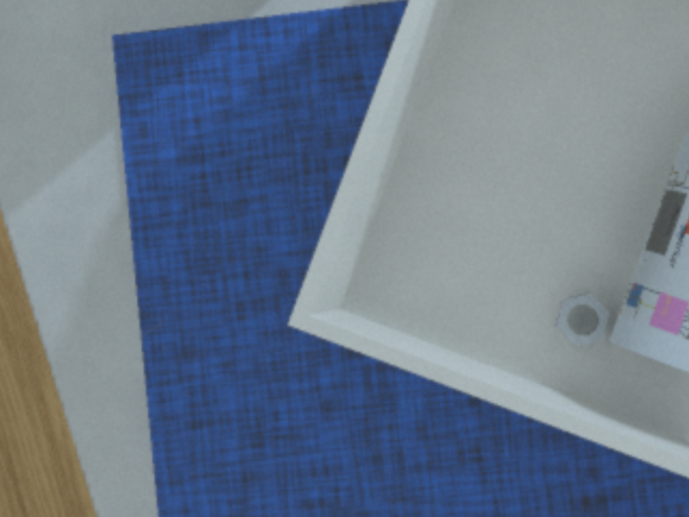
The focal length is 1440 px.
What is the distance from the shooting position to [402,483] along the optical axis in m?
0.795

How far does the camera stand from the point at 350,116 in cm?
80.0

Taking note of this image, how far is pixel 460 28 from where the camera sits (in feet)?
2.591

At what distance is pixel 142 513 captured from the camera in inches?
32.07

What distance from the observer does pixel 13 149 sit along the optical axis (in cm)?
82.5

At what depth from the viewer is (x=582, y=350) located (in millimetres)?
780

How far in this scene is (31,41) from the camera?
825 millimetres
